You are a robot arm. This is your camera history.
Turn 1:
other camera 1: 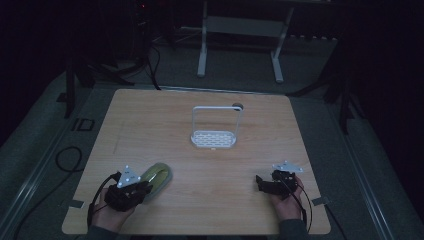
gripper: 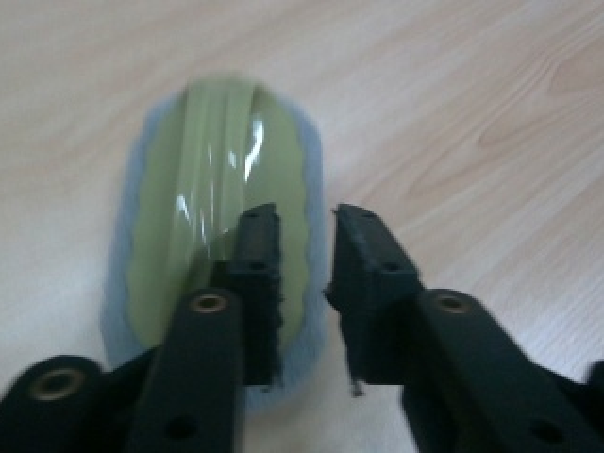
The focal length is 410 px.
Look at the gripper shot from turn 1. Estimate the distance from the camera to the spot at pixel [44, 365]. 59mm
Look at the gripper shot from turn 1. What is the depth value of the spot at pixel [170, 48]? 221mm
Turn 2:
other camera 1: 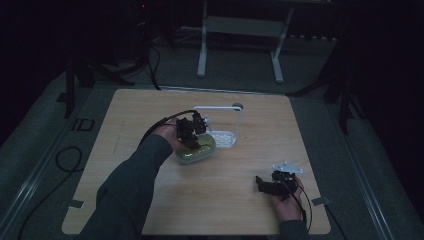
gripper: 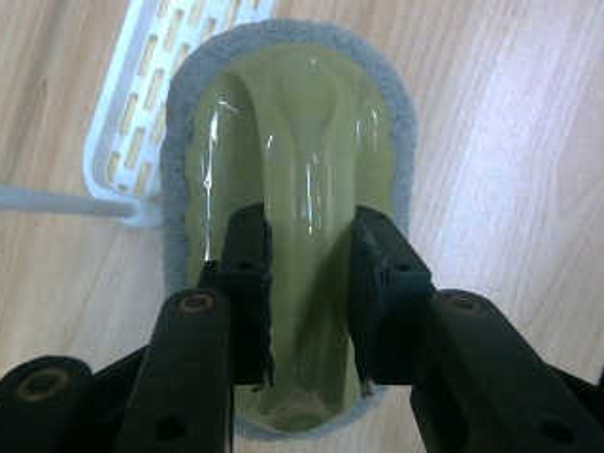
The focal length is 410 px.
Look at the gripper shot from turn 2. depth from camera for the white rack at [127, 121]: 219mm
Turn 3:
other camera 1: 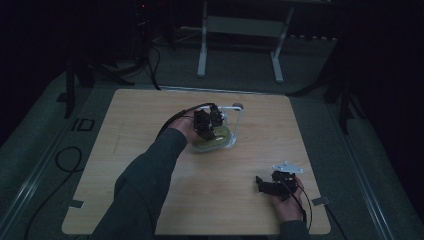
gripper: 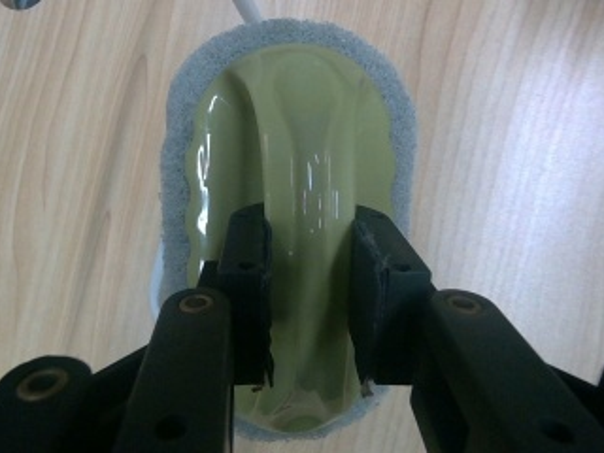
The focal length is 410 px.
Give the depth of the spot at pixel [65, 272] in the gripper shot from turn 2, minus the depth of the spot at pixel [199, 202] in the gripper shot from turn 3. 105mm
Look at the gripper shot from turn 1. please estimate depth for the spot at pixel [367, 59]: 230mm
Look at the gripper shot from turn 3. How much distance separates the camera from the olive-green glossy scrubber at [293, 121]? 97mm
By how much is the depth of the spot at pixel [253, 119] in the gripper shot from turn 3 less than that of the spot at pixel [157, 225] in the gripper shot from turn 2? 116mm
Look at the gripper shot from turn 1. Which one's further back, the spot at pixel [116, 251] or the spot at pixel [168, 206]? the spot at pixel [116, 251]
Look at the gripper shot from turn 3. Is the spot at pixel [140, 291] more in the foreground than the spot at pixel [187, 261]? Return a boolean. false
